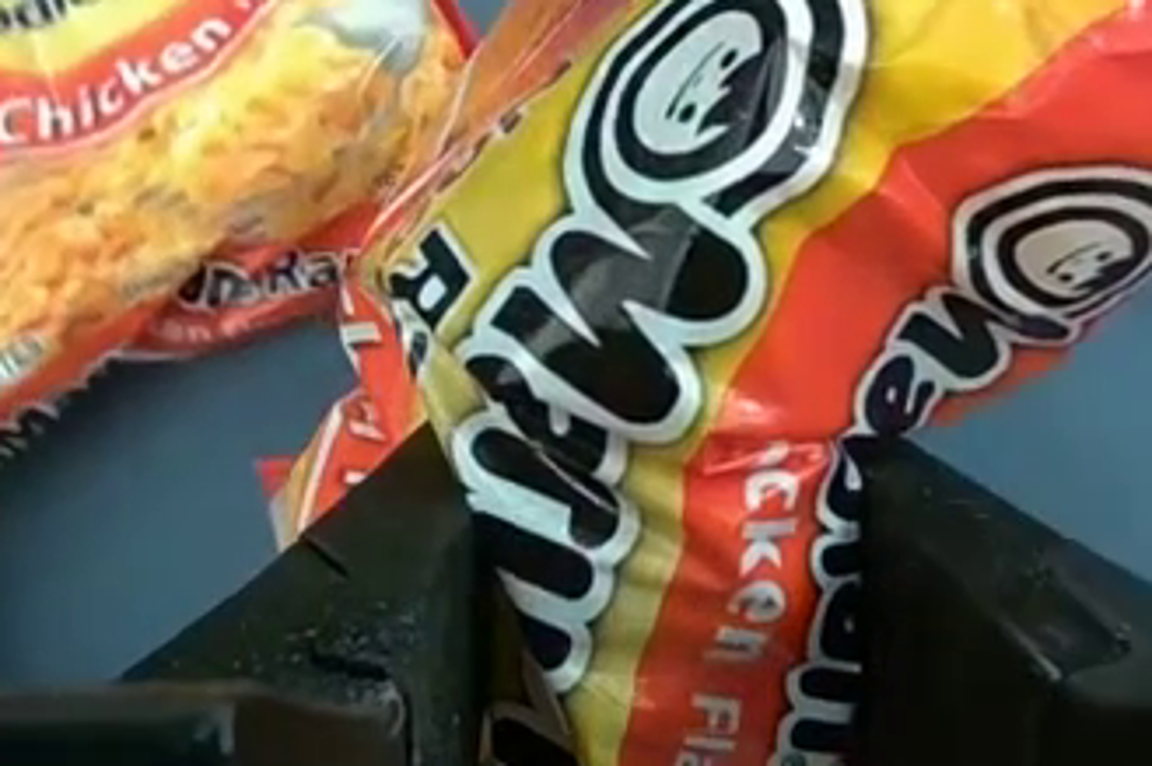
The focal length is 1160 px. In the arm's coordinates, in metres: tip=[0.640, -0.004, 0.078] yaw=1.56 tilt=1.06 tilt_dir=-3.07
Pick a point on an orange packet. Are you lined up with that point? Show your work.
Orange packet: pixel (856, 169)
Going straight down, the gripper lands at: (663, 461)
Gap right in the picture ≈ 0.014 m
Gap up in the picture ≈ -0.005 m (measured parallel to the ground, though from here the point appears above the landing spot)
Picture right, in the arm's axes = (cos(yaw), sin(yaw)) = (cos(1.56), sin(1.56)) = (0.011, 1.000)
Picture up, in the arm's axes = (-sin(yaw), cos(yaw)) = (-1.000, 0.011)
Move = gap right · picture right + gap up · picture up = 0.014 · (0.011, 1.000) + (-0.005) · (-1.000, 0.011) = (0.005, 0.014) m
Target = tip + move = (0.640, -0.004) + (0.005, 0.014) = (0.645, 0.010) m
Distance to move = √(0.005² + 0.014²) = 0.015 m
Lined up (within 0.02 m)? 0.015 < 0.02, so yes
